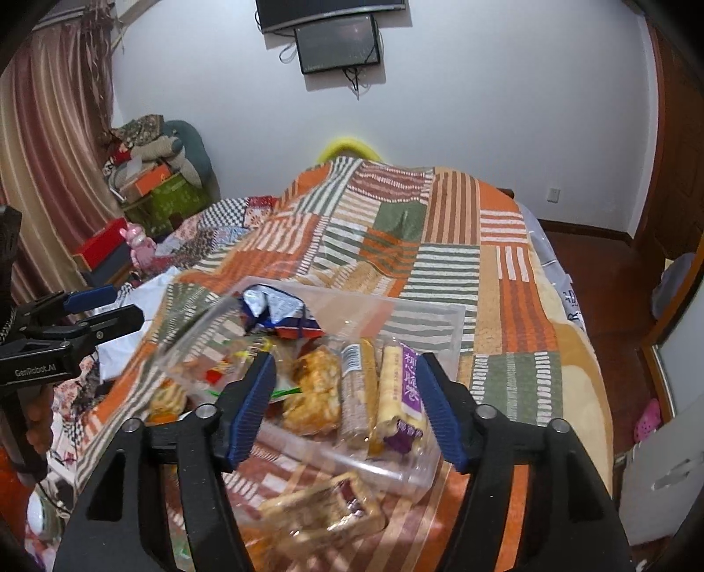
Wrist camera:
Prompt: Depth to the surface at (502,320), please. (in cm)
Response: 30.8 centimeters

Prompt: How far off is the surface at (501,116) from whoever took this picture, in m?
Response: 1.023 meters

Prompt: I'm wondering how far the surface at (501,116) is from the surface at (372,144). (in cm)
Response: 73.7 centimeters

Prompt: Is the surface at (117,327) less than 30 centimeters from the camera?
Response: yes

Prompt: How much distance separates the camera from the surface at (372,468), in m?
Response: 0.132 meters

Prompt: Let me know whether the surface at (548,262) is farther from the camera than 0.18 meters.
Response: yes

